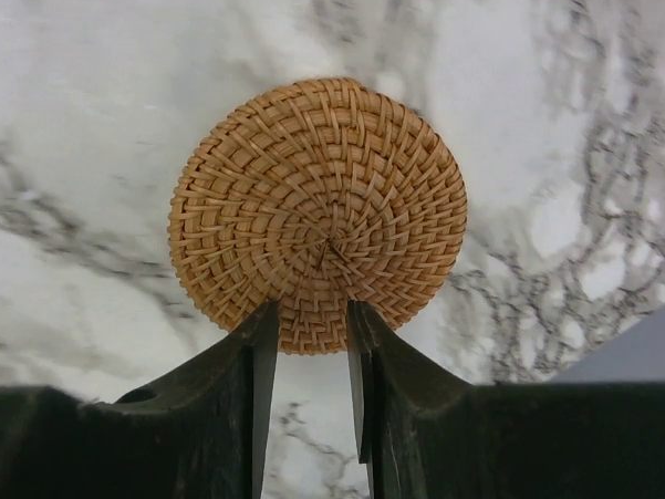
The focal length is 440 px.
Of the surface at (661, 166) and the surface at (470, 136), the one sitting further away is the surface at (661, 166).
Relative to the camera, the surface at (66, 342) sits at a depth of 14.8 cm.
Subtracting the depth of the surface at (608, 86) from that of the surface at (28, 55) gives -3.8 cm.
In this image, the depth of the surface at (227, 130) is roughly 12.2 cm.
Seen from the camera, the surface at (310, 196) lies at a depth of 13.5 cm.
